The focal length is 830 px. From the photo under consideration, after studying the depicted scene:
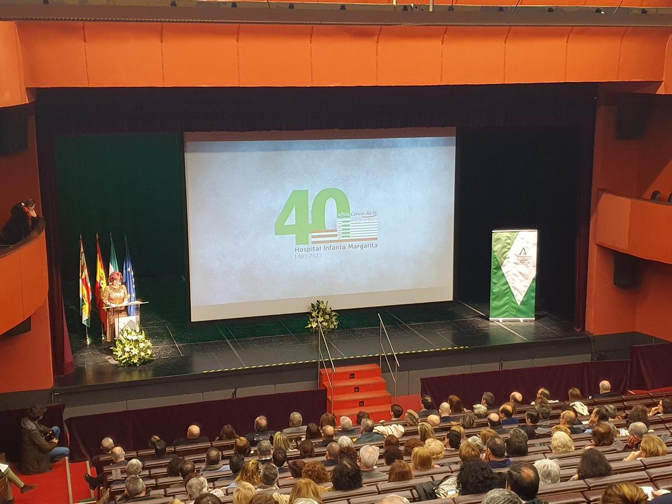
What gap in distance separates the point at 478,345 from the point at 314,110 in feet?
16.2

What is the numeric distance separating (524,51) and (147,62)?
18.8 ft

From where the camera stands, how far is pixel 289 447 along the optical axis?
29.1 ft

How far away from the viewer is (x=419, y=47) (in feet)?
40.8

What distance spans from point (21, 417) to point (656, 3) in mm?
12189

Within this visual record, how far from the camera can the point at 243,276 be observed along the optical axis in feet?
49.1

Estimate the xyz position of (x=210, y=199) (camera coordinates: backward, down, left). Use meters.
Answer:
(-14.47, -0.91, 2.17)

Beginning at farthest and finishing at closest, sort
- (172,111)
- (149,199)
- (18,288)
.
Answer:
(149,199)
(172,111)
(18,288)

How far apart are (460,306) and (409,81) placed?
601 cm

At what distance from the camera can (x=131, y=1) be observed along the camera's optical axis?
37.8ft

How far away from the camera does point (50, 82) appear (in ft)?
36.4

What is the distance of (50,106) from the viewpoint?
12.7 meters

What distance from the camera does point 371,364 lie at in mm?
13938

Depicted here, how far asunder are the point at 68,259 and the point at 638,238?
38.7 ft

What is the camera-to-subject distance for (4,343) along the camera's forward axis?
12.5 m

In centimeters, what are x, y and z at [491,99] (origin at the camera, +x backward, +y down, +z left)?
(-1470, -268, -275)

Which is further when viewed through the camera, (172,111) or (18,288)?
(172,111)

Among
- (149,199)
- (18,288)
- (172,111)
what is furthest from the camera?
(149,199)

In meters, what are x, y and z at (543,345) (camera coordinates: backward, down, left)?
(-14.85, 1.66, -3.70)

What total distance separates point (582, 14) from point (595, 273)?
201 inches

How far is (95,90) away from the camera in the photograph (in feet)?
42.4

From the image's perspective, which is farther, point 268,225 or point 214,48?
point 268,225
